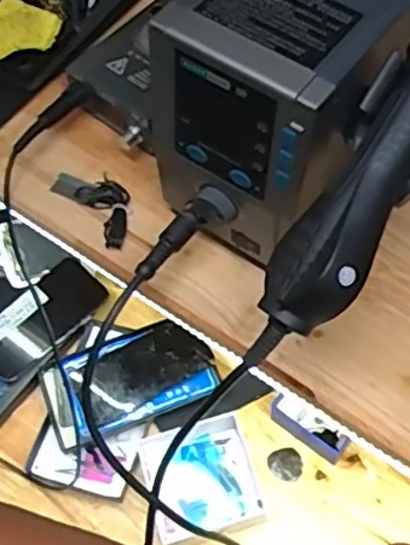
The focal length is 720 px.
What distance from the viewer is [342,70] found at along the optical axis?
1.176ft

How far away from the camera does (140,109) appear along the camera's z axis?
518mm

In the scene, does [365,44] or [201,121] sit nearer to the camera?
[365,44]

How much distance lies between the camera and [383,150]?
365 millimetres

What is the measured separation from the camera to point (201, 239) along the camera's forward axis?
0.492 meters

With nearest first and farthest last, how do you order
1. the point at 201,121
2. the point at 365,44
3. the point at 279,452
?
the point at 365,44 < the point at 201,121 < the point at 279,452

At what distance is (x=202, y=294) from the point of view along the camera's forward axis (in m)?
0.486

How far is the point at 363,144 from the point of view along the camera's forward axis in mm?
377

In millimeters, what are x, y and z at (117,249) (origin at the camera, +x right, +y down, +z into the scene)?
(-60, -16, 500)

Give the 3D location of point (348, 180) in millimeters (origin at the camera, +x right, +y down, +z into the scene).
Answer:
(75, -48, 368)

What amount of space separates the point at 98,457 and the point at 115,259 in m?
0.290

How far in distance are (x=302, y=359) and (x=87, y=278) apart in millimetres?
400

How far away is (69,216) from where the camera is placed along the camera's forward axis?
51.4 centimetres

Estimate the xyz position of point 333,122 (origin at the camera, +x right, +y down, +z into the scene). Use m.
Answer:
(0.069, -0.080, 0.383)

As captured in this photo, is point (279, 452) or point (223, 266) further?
point (279, 452)

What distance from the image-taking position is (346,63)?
36.0cm

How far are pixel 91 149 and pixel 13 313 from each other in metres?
0.280

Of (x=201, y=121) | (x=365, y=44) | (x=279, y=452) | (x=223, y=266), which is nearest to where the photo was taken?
(x=365, y=44)

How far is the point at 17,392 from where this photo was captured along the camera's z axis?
29.11 inches

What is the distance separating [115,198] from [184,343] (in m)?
0.263

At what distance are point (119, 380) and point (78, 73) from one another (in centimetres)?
32.5

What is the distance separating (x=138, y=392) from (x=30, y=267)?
0.609 feet

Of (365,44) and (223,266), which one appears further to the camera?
(223,266)
